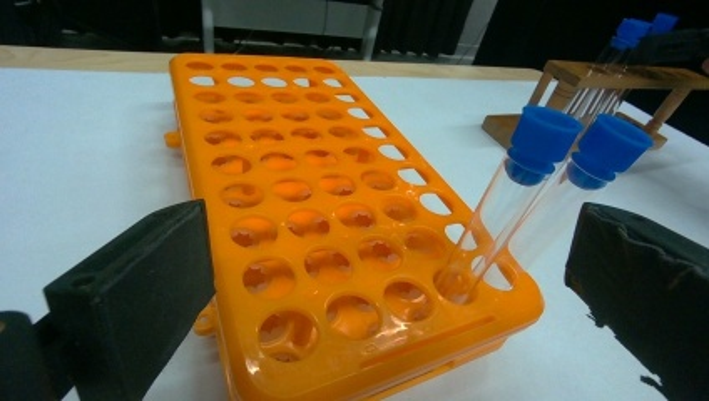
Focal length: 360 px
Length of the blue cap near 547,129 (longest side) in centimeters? Best guess, 2.2 cm.
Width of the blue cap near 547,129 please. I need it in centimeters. Roughly 1.5 cm.
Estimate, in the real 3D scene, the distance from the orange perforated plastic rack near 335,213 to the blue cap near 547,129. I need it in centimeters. It's about 9.1 cm.
